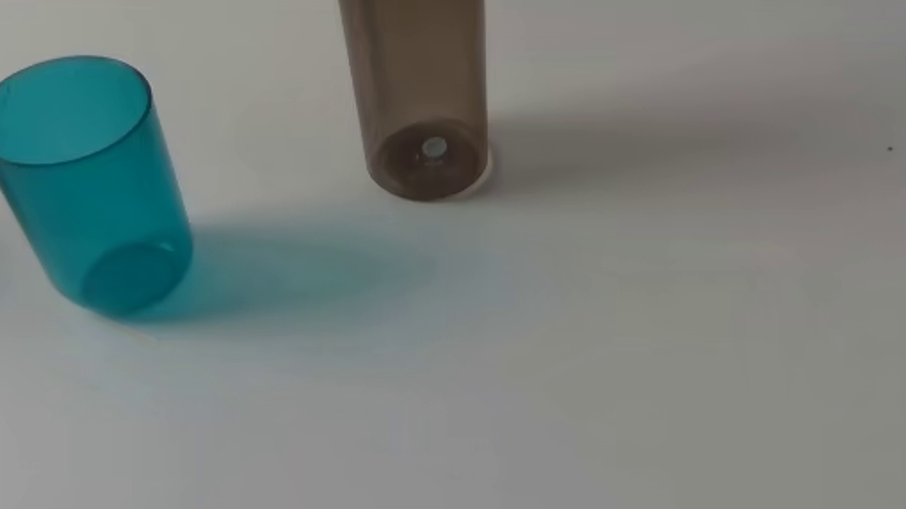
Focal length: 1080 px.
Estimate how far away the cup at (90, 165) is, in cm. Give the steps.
Actual size ≈ 11.0 cm
Edge pixels: (35, 64), (162, 297)
Apparent size = sqrt((162 - 35)^2 + (297 - 64)^2) = 265 px
Distance = focal length * actual size / apparent size = 1080 * 11.0 / 265 = 44.8 cm
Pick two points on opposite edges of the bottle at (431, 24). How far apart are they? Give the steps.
Actual size ≈ 6.1 cm
Edge pixels: (345, 27), (483, 23)
Apparent size = sqrt((483 - 345)^2 + (27 - 23)^2) = 138 px
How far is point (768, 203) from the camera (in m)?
0.530
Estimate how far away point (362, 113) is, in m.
0.513
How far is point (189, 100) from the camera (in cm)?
58.3
